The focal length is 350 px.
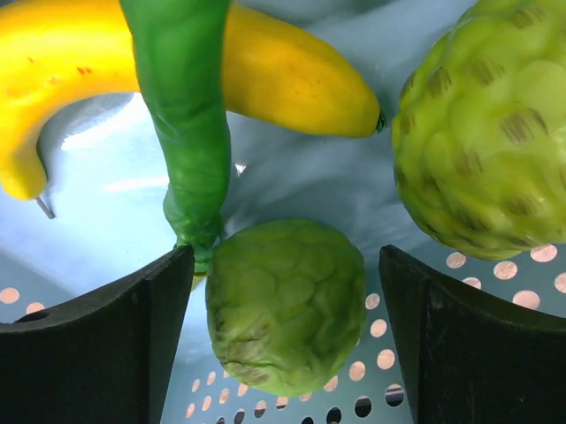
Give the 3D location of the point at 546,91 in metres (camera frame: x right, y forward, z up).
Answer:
(0.053, 0.070, 0.026)

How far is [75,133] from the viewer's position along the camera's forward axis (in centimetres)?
14.8

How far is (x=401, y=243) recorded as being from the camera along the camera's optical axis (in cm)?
17.2

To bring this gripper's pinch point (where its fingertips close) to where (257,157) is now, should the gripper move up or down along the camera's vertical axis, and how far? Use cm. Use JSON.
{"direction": "up", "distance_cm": 4.2}

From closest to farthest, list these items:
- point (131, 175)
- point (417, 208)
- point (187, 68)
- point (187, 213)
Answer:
point (187, 68) → point (417, 208) → point (187, 213) → point (131, 175)

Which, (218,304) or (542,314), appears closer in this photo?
(542,314)

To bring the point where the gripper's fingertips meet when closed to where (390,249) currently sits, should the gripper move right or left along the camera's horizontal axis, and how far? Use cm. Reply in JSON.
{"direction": "right", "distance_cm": 4.2}

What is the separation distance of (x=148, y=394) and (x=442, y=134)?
0.109 m

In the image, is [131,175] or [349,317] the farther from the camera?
[131,175]

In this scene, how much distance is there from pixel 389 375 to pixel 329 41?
0.433ft

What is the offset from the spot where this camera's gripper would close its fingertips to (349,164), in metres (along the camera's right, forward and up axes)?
(0.028, 0.002, 0.038)

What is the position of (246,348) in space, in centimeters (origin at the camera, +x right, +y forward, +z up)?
(-1.5, 12.4, -4.7)

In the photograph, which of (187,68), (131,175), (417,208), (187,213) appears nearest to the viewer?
(187,68)

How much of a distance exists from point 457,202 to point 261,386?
0.315ft

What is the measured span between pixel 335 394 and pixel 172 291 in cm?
8.5

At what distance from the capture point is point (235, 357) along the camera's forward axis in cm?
12.7

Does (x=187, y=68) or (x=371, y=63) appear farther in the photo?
(x=371, y=63)

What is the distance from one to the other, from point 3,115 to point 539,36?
0.503ft

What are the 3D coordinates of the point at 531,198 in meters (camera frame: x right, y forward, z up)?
(0.054, 0.077, 0.004)

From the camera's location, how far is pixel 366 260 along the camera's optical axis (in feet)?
0.591

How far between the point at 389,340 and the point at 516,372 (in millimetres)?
93

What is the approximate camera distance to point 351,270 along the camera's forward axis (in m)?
0.142

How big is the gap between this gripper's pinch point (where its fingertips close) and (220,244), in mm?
29

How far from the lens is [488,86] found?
76mm

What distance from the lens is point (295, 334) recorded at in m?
0.124

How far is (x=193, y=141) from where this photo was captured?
0.316ft

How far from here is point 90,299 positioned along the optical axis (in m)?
0.088
